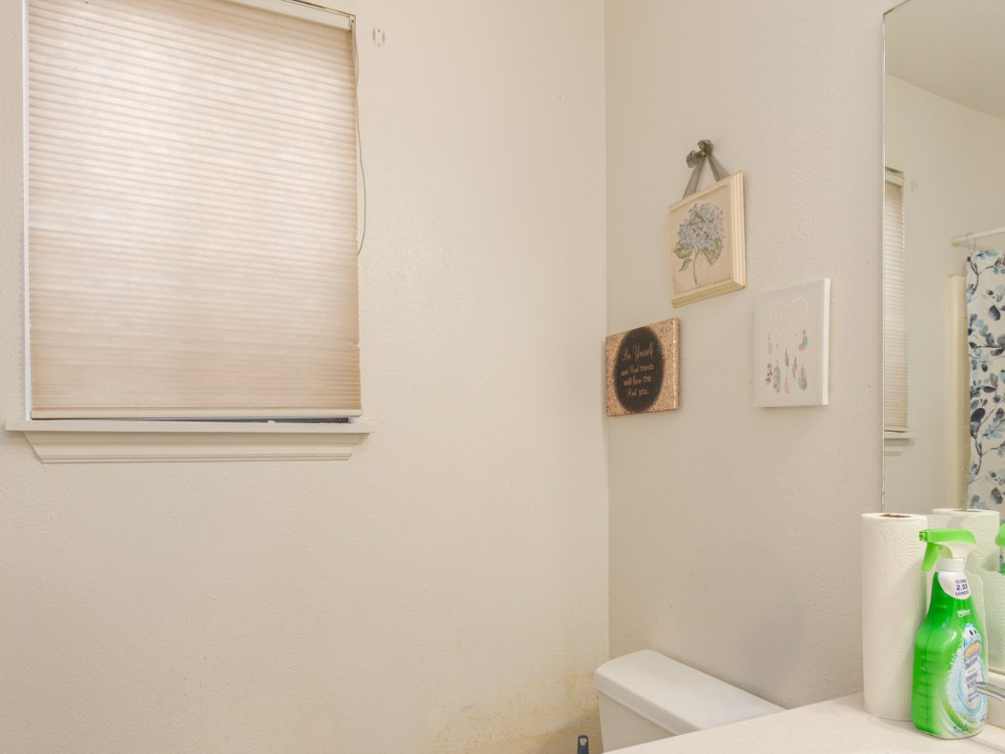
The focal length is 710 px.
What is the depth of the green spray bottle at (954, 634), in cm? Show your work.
Endpoints: (949, 528), (949, 738)
Physical size ≈ 26.5 cm
Size in pixels = 738 − 528 = 210 px
Depth = focal length × physical size ÷ size in pixels = 710 × 26.5 ÷ 210 = 89.6 cm
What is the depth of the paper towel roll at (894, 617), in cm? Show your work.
Endpoints: (894, 513), (894, 720)
Physical size ≈ 27.7 cm
Size in pixels = 720 − 513 = 207 px
Depth = focal length × physical size ÷ size in pixels = 710 × 27.7 ÷ 207 = 95.0 cm
